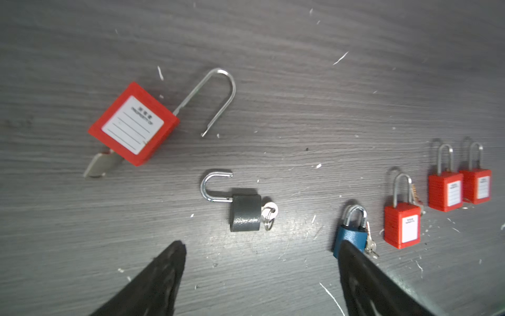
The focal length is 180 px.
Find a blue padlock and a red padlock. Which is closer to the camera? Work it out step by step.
Blue padlock: at (353, 234), depth ≈ 20.3 cm
Red padlock: at (444, 182), depth ≈ 23.9 cm
Comparison: 20.3 < 23.9
Answer: blue padlock
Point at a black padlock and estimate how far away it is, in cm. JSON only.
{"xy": [250, 214], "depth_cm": 16.7}
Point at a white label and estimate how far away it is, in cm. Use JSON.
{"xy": [134, 124], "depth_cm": 12.8}
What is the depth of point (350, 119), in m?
0.210
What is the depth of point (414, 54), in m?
0.235
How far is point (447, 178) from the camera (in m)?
0.240
